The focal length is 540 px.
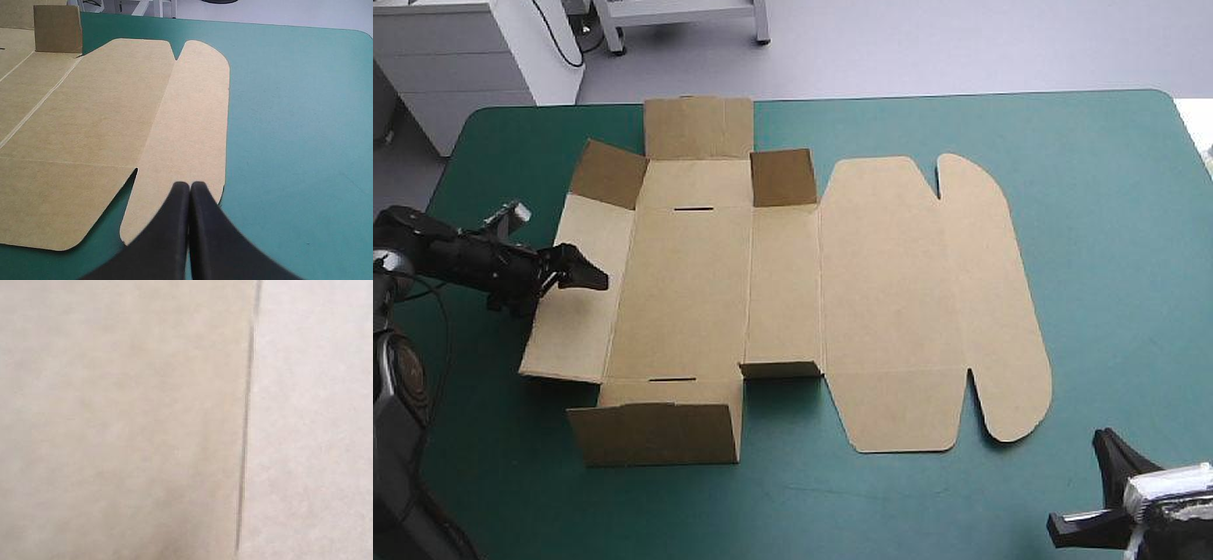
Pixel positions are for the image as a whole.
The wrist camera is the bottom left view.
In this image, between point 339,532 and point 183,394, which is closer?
point 183,394

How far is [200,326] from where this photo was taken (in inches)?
5.65

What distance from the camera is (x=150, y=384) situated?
0.136 meters

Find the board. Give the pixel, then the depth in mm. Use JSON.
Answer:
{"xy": [107, 404], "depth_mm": 129}

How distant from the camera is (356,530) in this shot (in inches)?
7.97

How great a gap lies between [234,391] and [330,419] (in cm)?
4.6

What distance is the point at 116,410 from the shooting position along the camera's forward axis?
13.0 centimetres

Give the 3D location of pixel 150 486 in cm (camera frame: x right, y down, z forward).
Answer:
(-0.9, 1.7, 13.9)

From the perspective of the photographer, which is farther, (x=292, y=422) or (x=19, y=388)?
(x=292, y=422)

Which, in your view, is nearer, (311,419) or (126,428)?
(126,428)

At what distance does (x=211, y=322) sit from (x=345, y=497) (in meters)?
0.089

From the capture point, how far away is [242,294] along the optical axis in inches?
5.91

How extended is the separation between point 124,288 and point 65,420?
0.034 metres

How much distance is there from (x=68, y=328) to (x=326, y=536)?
12.1cm

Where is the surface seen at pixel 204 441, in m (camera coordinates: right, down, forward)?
(0.005, 0.006, 0.151)

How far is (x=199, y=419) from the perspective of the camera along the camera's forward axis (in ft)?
0.488

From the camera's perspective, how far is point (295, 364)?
0.550 feet

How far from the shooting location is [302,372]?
170 mm
